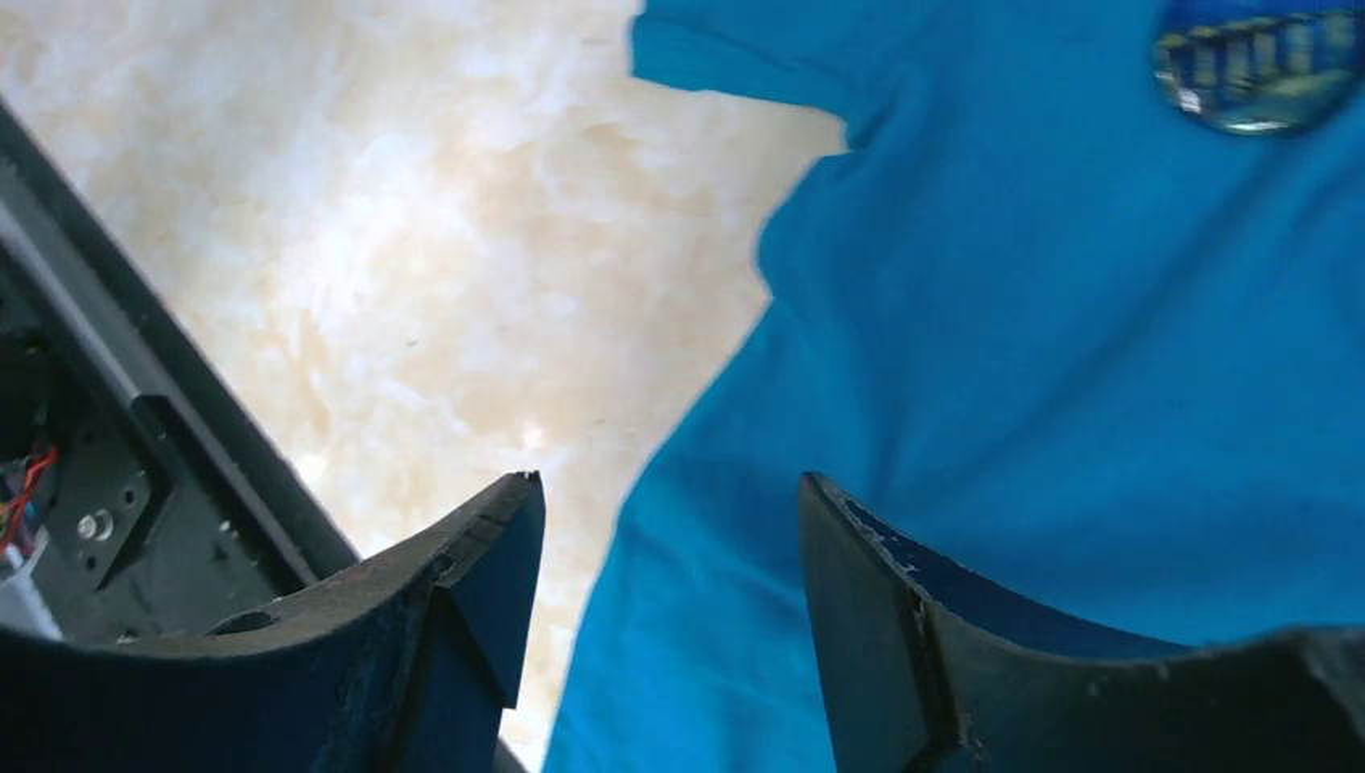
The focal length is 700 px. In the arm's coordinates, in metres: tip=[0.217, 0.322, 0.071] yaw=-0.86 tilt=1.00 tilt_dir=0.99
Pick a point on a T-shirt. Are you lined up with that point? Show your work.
T-shirt: at (1055, 350)
Going straight down, the gripper lands at: (744, 475)
Gap right in the picture ≈ 0.081 m
Gap up in the picture ≈ 0.033 m
Picture right, in the arm's axes = (cos(yaw), sin(yaw)) = (cos(-0.86), sin(-0.86)) = (0.652, -0.758)
Picture up, in the arm's axes = (-sin(yaw), cos(yaw)) = (0.758, 0.652)
Move = gap right × picture right + gap up × picture up = 0.081 × (0.652, -0.758) + 0.033 × (0.758, 0.652) = (0.078, -0.040) m
New position = tip + move = (0.217, 0.322) + (0.078, -0.040) = (0.295, 0.282) m
Length of the move = √(0.078² + (-0.040)²) = 0.088 m
Lined up (within 0.02 m)? 0.088 ≥ 0.02, so no
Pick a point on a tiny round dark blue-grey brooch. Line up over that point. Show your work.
Tiny round dark blue-grey brooch: at (1257, 57)
Going straight down, the gripper lands at: (744, 475)
Gap right in the picture ≈ 0.123 m
Gap up in the picture ≈ 0.096 m
Picture right, in the arm's axes = (cos(yaw), sin(yaw)) = (cos(-0.86), sin(-0.86)) = (0.652, -0.758)
Picture up, in the arm's axes = (-sin(yaw), cos(yaw)) = (0.758, 0.652)
Move = gap right × picture right + gap up × picture up = 0.123 × (0.652, -0.758) + 0.096 × (0.758, 0.652) = (0.153, -0.031) m
New position = tip + move = (0.217, 0.322) + (0.153, -0.031) = (0.370, 0.291) m
Length of the move = √(0.153² + (-0.031)²) = 0.156 m
Lined up already (within 0.02 m)? 0.156 ≥ 0.02, so no
